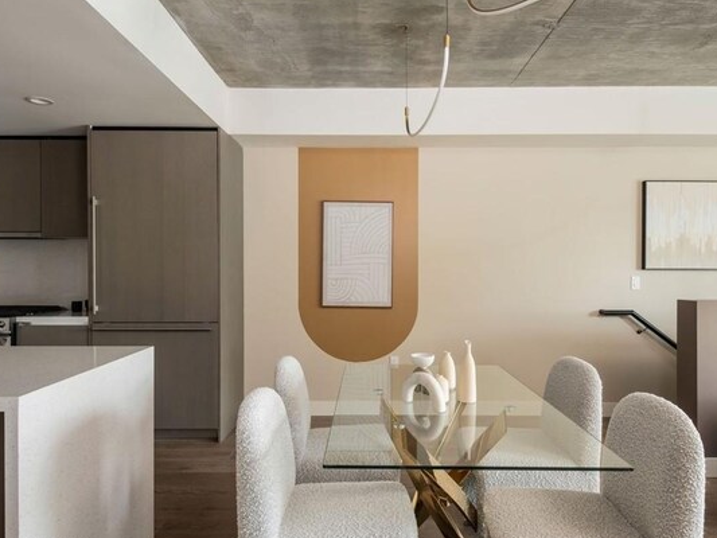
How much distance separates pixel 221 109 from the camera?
3.62 meters

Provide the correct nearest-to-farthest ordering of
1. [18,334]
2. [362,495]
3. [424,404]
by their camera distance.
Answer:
[362,495] → [424,404] → [18,334]

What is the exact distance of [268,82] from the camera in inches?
144

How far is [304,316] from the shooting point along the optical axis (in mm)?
4188

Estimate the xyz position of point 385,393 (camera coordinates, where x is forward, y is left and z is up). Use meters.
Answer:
(2.23, -0.12, -0.55)

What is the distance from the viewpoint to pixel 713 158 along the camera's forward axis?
4.06 meters

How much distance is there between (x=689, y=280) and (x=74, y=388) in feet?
14.3

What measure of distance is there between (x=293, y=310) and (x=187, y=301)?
3.04 feet

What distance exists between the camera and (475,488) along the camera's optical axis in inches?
81.0

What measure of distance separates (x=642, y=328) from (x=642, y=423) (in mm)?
3003

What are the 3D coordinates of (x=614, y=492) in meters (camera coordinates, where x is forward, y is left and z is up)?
(1.59, -0.82, -0.71)

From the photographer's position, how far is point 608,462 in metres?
1.44

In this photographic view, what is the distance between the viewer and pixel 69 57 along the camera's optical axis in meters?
2.38

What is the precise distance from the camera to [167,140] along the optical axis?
3529 millimetres

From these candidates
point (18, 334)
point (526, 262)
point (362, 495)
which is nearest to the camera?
point (362, 495)

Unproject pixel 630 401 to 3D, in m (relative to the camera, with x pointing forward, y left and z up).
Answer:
(1.59, -0.87, -0.42)

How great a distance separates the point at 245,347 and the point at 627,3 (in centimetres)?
345

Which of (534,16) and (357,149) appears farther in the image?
(357,149)

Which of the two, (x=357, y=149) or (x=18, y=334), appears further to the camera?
(x=357, y=149)

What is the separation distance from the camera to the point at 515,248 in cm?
416

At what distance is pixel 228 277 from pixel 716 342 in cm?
322

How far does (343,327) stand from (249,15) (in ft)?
7.88
